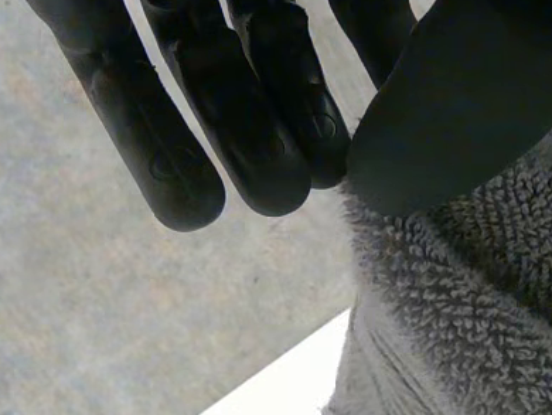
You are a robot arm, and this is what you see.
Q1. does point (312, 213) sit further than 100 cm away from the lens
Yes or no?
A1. no

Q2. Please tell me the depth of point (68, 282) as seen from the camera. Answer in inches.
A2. roughly 26.9 in

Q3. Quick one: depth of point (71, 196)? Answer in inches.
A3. roughly 26.8 in

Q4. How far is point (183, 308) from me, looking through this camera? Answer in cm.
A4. roughly 70.0 cm

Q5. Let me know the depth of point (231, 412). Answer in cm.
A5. roughly 64.8 cm

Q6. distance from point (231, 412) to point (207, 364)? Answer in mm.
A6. roughly 78 mm

